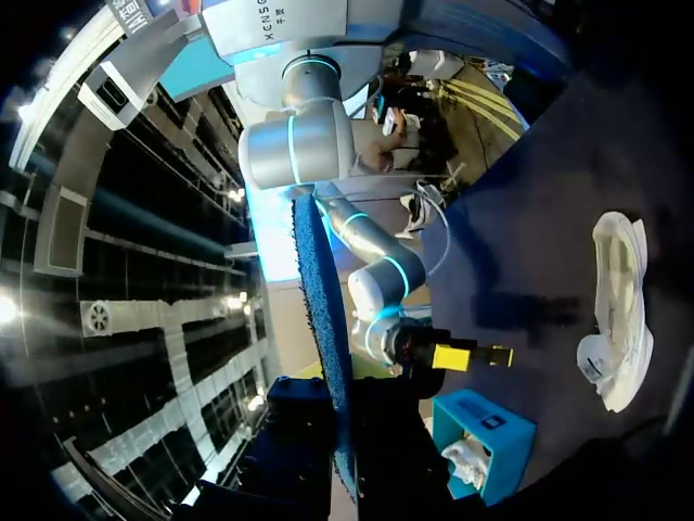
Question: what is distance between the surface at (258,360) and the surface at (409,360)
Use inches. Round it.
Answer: 294 inches

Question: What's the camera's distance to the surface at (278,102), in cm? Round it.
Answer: 44 centimeters

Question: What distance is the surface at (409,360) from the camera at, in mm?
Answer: 310 millimeters

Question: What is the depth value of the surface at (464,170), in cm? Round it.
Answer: 164 centimeters

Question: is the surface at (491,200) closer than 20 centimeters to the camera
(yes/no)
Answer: no

